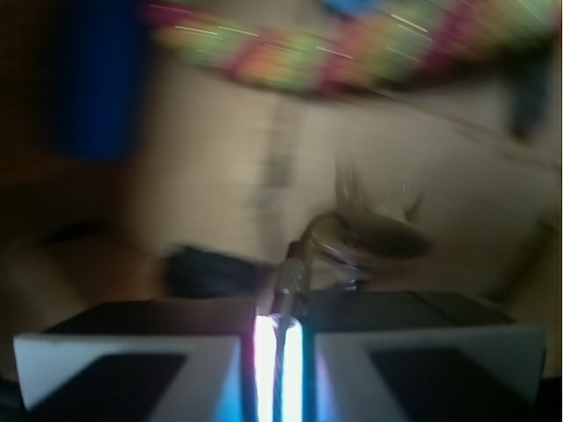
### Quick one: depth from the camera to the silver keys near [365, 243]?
About 120 millimetres from the camera.

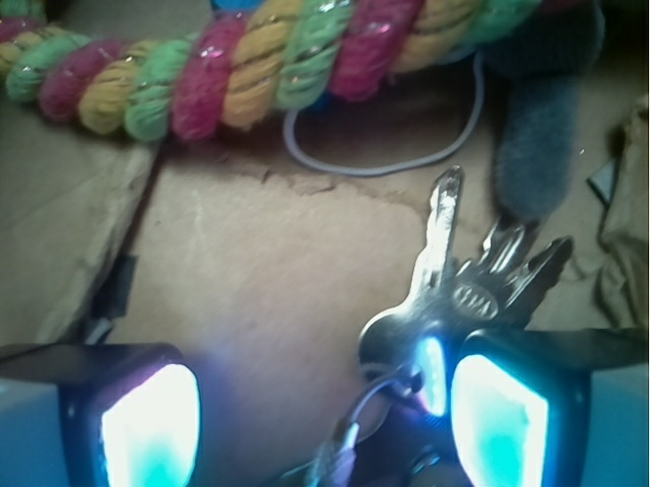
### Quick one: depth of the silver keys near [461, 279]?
About 71 millimetres from the camera.

